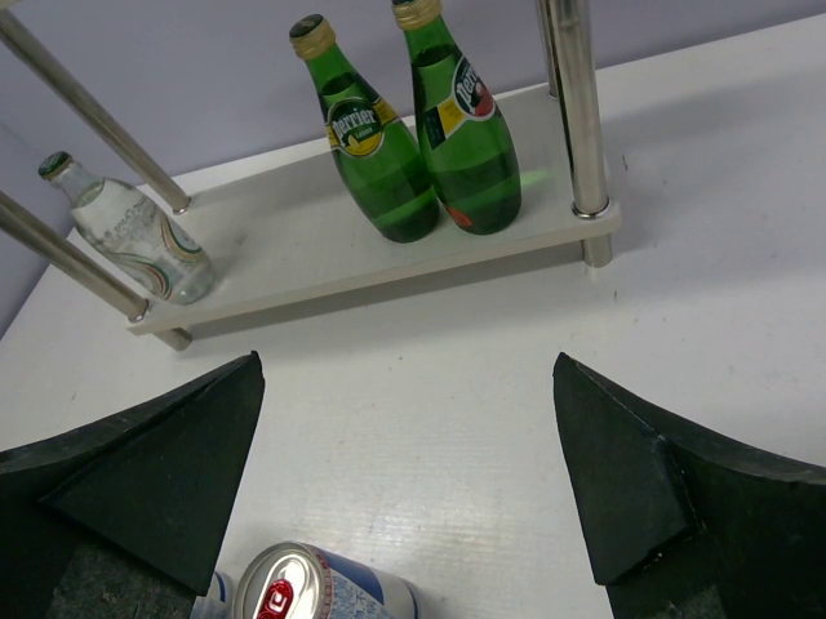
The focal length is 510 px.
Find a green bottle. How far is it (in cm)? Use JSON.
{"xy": [377, 155], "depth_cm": 37.4}
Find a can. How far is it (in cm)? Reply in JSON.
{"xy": [293, 580], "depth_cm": 24.8}
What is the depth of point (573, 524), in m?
0.340
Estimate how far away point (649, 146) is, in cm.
50.2
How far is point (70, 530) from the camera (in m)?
0.070
